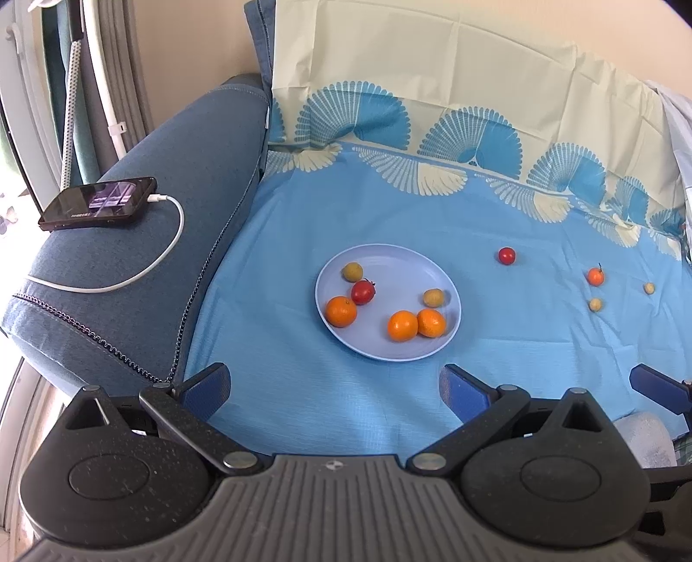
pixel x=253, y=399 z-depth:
32.8 centimeters
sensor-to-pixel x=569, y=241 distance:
56.5 centimeters
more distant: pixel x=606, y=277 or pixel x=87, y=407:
pixel x=606, y=277
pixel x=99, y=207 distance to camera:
27.4 centimeters
